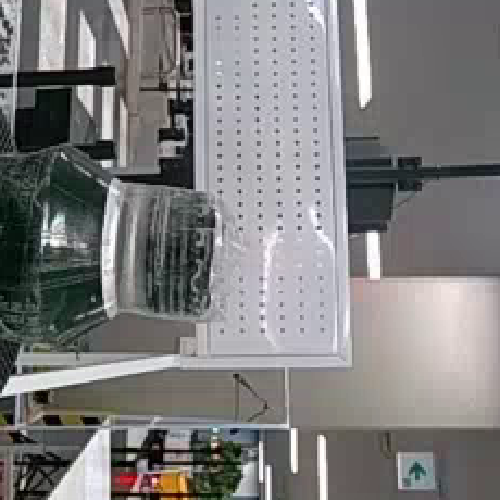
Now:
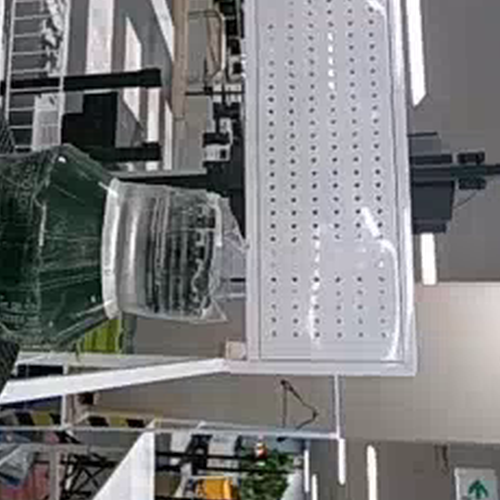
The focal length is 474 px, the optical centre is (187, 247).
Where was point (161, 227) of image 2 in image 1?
moved
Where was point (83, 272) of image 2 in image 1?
moved
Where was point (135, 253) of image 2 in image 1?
moved
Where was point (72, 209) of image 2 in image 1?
moved
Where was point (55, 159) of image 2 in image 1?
moved
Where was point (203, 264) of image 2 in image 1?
moved
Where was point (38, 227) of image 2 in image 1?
moved
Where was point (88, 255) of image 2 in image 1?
moved
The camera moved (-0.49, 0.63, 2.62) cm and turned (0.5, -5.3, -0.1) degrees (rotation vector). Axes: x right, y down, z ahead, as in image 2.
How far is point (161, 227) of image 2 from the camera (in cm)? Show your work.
Match in image 1: it moved, so can't triangulate
Depth ~ 12.5 cm
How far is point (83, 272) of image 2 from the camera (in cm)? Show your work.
Match in image 1: it moved, so can't triangulate
Depth ~ 12.1 cm
